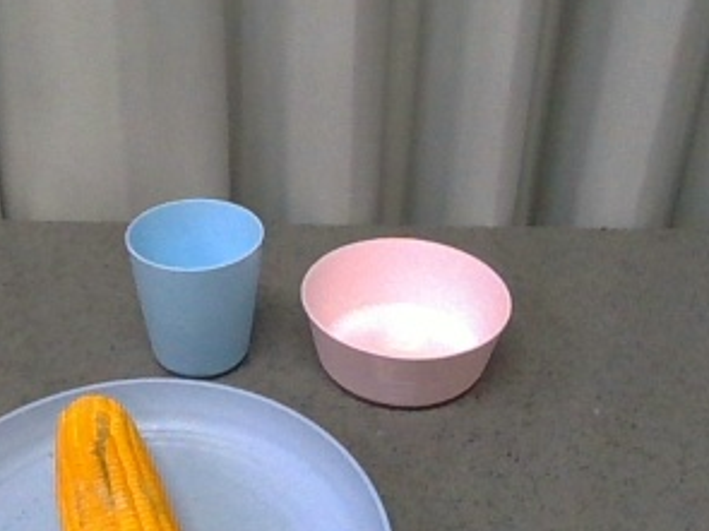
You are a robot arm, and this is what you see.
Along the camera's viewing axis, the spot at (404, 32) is 26.9 in out.
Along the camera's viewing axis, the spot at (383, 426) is 20.9 in out.
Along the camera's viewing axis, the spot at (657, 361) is 23.4 in out.
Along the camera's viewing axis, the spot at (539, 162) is 29.3 in out.
